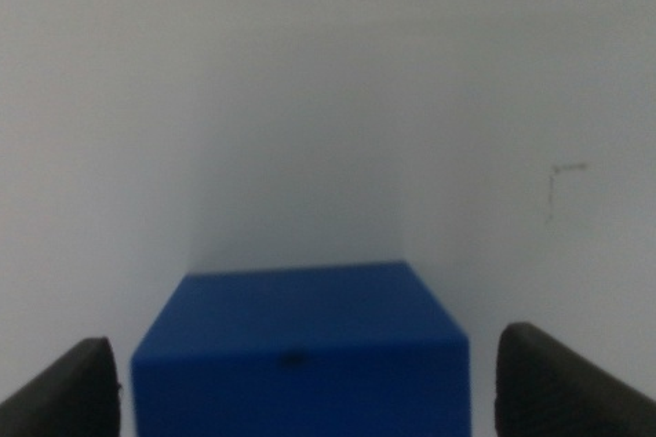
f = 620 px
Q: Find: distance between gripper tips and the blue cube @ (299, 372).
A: The gap is 0.014 meters.
